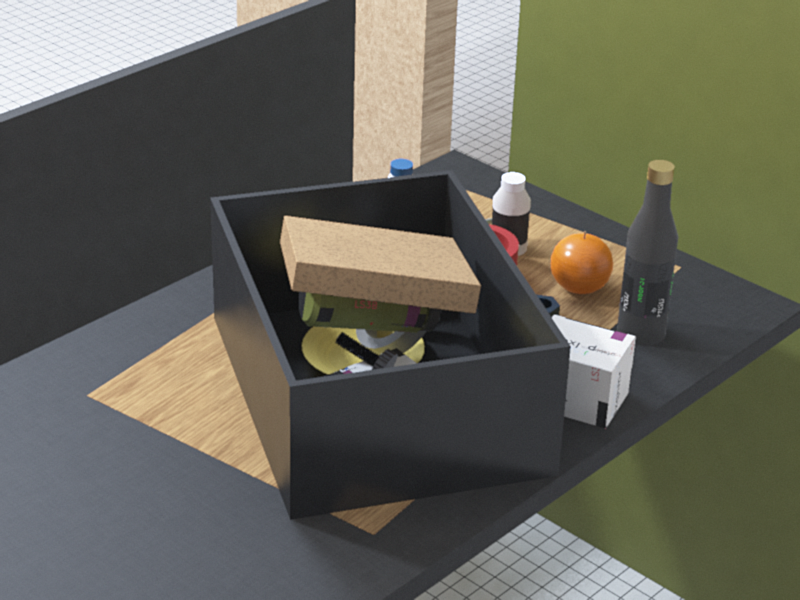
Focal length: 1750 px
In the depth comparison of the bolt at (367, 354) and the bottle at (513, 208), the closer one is the bolt.
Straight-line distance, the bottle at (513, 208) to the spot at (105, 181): 0.56m.
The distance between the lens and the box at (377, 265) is 1.89m.
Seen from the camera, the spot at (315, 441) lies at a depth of 1.79m.
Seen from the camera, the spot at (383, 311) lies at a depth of 1.96m.
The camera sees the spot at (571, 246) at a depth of 2.20m.
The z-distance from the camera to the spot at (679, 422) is 2.66m.
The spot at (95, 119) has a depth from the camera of 2.32m.
